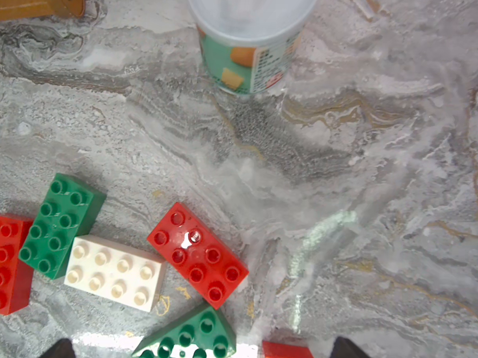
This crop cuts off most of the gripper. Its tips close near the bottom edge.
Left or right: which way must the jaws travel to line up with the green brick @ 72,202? Left
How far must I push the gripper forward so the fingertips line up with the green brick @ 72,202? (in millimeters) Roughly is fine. ~97 mm
